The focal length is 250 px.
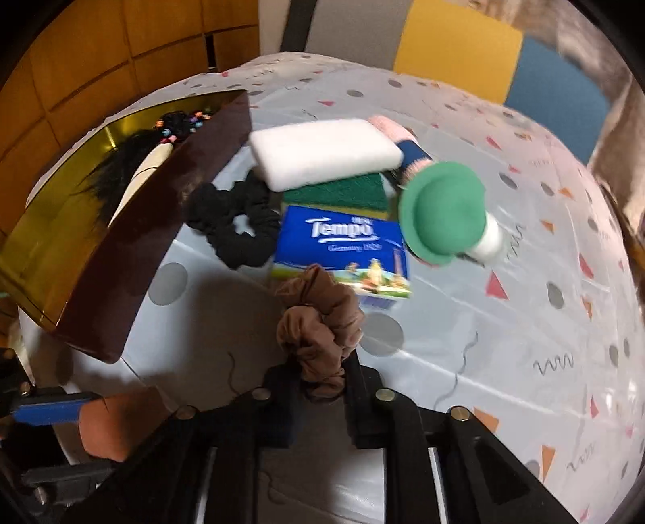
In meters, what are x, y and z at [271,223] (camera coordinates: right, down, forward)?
(-0.030, -0.034, 0.144)

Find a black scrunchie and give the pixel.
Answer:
[235, 225]

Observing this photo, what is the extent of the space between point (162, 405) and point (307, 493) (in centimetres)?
8.8

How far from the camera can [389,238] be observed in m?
0.14

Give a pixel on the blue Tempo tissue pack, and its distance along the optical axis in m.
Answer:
(342,245), 0.130 m

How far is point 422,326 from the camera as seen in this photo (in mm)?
139

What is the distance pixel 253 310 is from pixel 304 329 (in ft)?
0.18

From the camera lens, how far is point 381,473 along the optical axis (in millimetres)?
96

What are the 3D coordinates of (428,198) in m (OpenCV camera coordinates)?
(0.068, -0.052, 0.140)

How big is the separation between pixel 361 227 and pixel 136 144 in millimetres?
235

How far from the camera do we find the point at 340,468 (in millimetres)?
97

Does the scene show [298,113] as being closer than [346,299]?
No

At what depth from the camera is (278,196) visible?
0.485 feet

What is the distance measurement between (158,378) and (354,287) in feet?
0.39

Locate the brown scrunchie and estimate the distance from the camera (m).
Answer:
(317, 323), 0.092 m

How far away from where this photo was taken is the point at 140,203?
11.0 centimetres

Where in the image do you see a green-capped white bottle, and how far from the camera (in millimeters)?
[442, 213], 139 millimeters

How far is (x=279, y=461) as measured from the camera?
0.317 feet

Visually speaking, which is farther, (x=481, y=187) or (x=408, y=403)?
(x=481, y=187)

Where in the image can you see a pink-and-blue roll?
(403, 144)

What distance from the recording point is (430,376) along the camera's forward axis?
124mm

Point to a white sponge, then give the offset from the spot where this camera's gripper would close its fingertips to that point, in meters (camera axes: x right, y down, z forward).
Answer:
(322, 150), offset (0.000, -0.117, 0.009)

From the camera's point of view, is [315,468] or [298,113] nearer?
[315,468]
